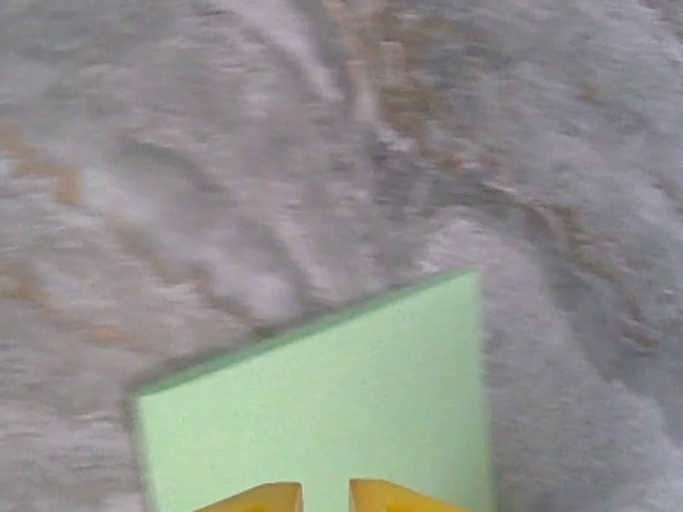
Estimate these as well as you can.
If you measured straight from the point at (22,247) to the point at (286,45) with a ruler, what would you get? 0.068 meters
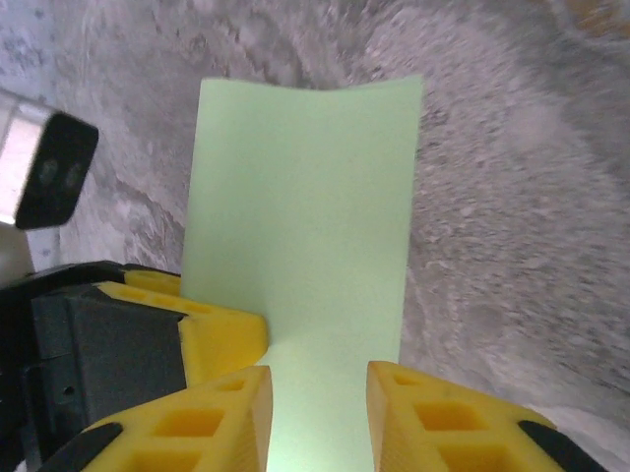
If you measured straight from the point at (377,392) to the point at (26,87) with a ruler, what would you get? 0.678 meters
